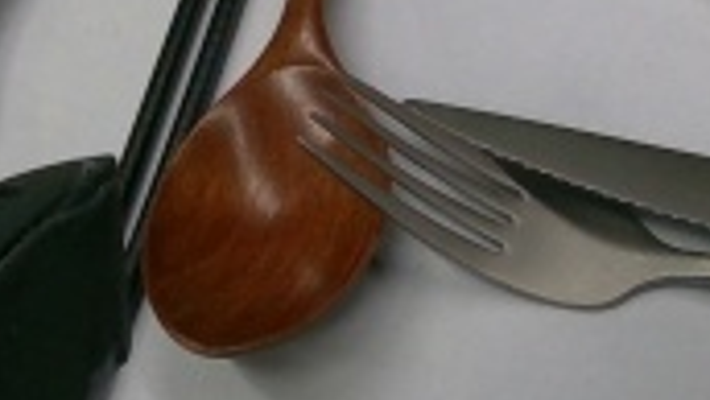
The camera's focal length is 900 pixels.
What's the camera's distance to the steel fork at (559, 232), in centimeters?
around 15.5 centimeters
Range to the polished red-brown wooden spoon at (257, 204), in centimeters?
around 15.6 centimeters
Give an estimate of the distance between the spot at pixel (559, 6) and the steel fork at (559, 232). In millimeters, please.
around 62 millimeters
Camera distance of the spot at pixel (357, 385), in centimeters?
around 15.0 centimeters
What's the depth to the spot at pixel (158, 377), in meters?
around 0.158 meters
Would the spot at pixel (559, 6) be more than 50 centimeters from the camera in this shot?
no
